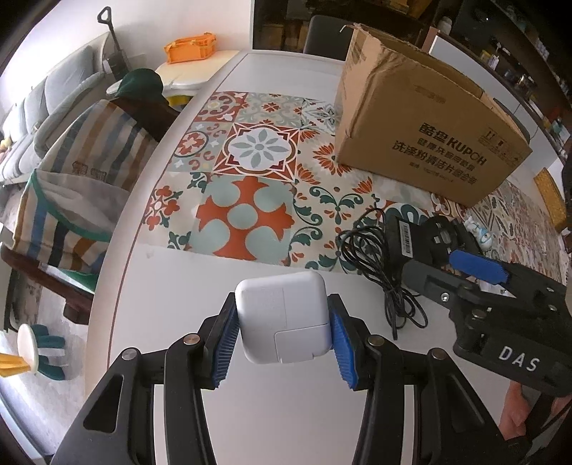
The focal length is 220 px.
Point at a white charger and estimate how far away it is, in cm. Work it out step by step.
Location: (282, 317)
Opposite edges: (239, 325), (329, 312)
Apparent size = sqrt((329 - 239)**2 + (325 - 312)**2) = 91 px
Actual size ~ 4.3 cm
Depth = focal length * actual size / apparent size = 220 * 4.3 / 91 = 10.4 cm
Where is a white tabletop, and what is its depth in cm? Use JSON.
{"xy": [172, 286], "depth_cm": 17.0}
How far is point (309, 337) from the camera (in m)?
0.096
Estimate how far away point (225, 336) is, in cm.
8.4
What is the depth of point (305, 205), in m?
0.216
